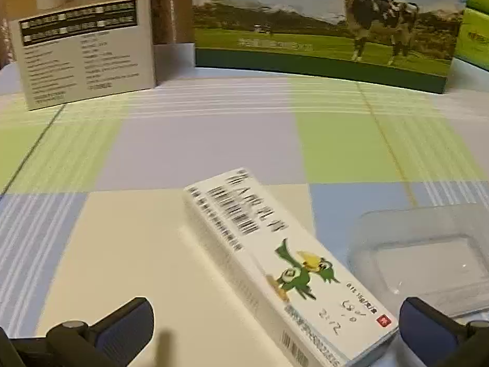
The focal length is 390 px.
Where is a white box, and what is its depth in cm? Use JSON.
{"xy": [326, 322], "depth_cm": 15.1}
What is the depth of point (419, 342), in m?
0.122
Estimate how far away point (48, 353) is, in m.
0.082
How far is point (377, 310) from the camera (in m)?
0.156
